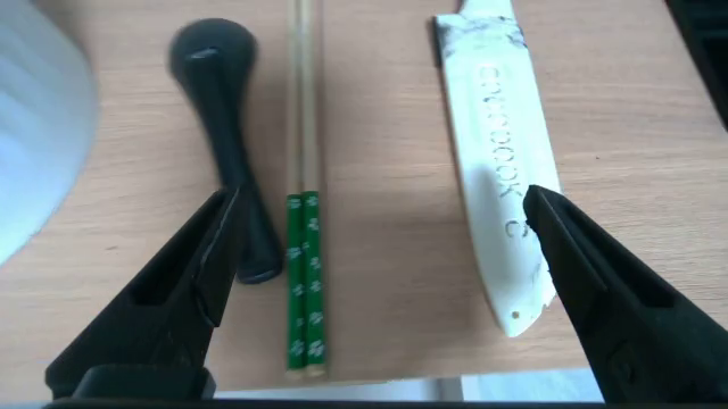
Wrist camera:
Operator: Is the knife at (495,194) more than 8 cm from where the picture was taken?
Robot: yes
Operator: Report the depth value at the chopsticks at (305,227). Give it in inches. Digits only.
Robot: 6.5
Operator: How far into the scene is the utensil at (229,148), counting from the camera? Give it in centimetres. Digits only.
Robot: 17.1
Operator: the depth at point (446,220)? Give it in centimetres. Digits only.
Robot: 17.3
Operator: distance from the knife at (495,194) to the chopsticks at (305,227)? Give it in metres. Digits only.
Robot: 0.086
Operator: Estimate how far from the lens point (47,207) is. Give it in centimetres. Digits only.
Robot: 16.5
